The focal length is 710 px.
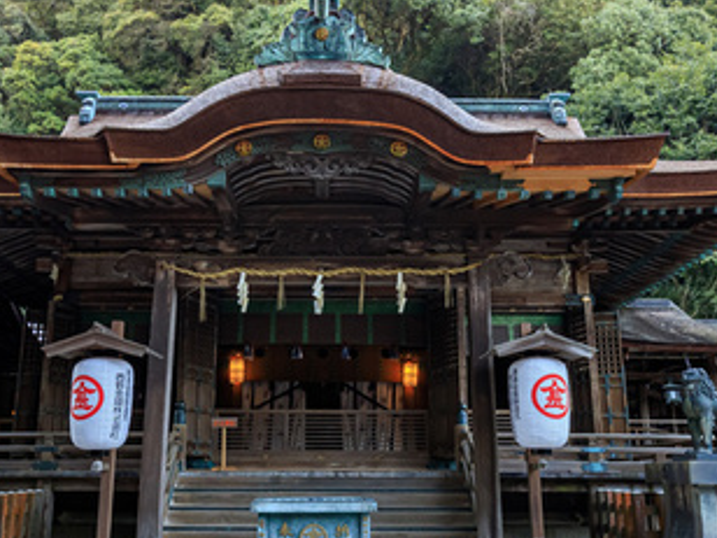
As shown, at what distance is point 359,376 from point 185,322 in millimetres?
6824

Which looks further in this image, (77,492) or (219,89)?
(77,492)

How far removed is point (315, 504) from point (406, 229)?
3.91m

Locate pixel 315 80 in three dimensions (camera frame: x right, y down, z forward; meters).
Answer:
(-0.48, -2.02, 7.61)

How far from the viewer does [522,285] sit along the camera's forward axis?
34.8 feet

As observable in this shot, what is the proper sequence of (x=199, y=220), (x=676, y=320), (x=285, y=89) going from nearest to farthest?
(x=285, y=89) < (x=199, y=220) < (x=676, y=320)

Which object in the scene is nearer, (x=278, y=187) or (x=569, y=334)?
(x=278, y=187)

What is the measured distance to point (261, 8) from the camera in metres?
29.6

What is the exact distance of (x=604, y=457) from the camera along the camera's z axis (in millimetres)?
9908

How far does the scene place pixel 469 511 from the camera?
8.51m

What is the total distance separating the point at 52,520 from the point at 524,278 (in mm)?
7344

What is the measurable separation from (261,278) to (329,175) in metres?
1.93

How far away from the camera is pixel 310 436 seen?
13766mm

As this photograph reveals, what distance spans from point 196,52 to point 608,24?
16.7 metres

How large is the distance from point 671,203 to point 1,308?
39.4 ft

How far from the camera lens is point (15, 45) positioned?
34.4 m

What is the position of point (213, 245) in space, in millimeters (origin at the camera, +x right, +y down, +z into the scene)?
(-1928, -304, 9204)

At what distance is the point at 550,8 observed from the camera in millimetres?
30571

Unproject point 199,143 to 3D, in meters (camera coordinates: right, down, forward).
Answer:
(-1.73, -1.35, 7.53)

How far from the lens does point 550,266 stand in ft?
34.8

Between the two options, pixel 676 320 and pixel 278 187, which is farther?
pixel 676 320

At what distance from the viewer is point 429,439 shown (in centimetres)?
1145

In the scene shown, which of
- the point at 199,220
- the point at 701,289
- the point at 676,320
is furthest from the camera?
the point at 701,289
